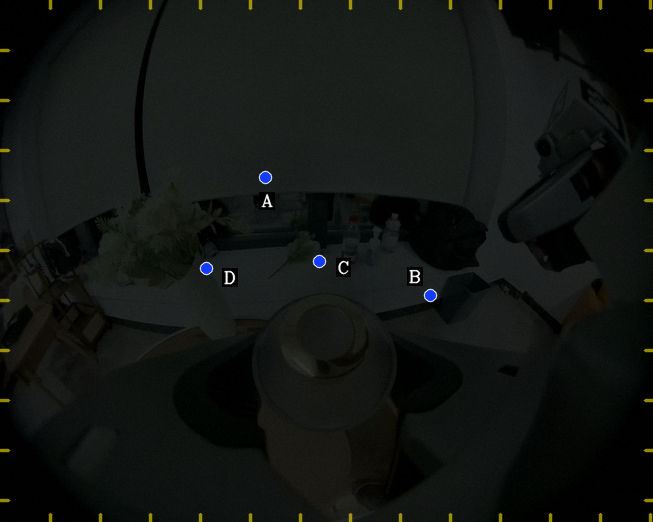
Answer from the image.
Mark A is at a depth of 0.56 meters.
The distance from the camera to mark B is 0.84 meters.
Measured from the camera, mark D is 0.23 meters away.
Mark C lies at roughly 0.70 meters from the camera.
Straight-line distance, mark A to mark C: 0.43 meters.
